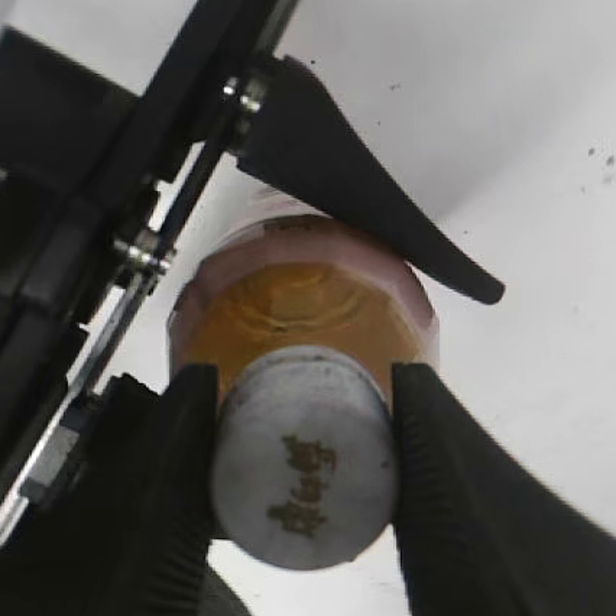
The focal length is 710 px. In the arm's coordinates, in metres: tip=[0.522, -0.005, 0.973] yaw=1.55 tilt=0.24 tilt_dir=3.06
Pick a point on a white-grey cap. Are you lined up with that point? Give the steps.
White-grey cap: at (304, 459)
Going straight down, the gripper lands at: (307, 421)
Gap right in the picture ≈ -0.001 m
Gap up in the picture ≈ 0.002 m
Picture right, in the arm's axes = (cos(yaw), sin(yaw)) = (cos(1.55), sin(1.55)) = (0.021, 1.000)
Picture up, in the arm's axes = (-sin(yaw), cos(yaw)) = (-1.000, 0.021)
Move = gap right × picture right + gap up × picture up = -0.001 × (0.021, 1.000) + 0.002 × (-1.000, 0.021) = (-0.002, -0.001) m
Target = tip + move = (0.522, -0.005) + (-0.002, -0.001) = (0.520, -0.006) m
Distance to move = √((-0.002)² + (-0.001)²) = 0.002 m
Lined up (within 0.02 m)? 0.002 < 0.02, so yes
